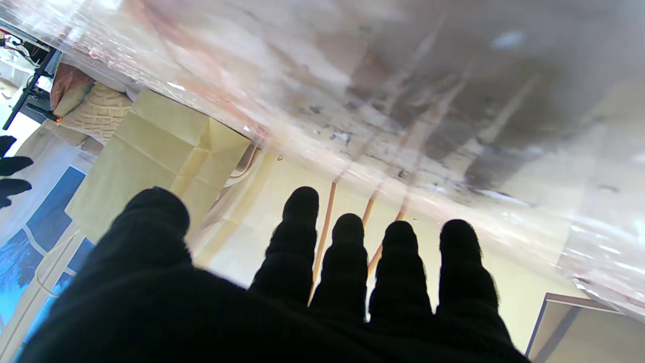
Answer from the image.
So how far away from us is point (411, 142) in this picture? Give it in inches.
3.8
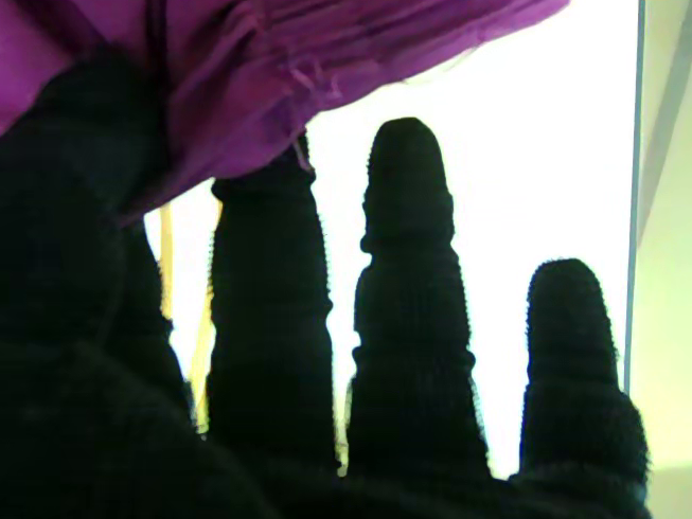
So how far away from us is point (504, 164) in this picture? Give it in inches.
16.3
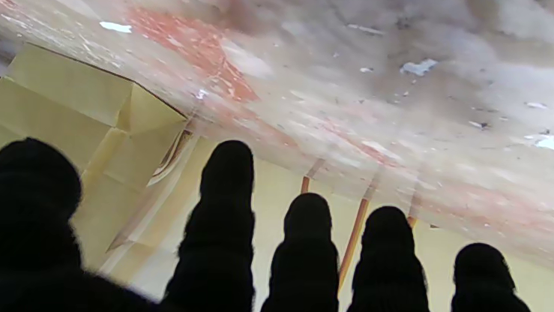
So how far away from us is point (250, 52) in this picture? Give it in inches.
7.9
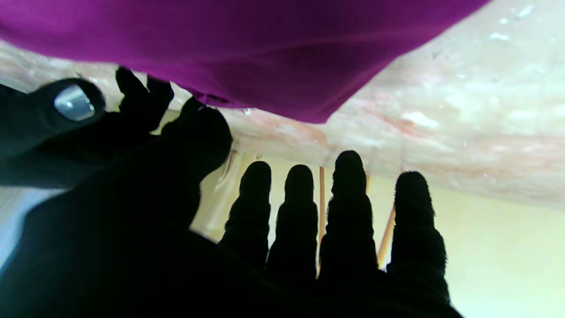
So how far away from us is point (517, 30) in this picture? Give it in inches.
3.7
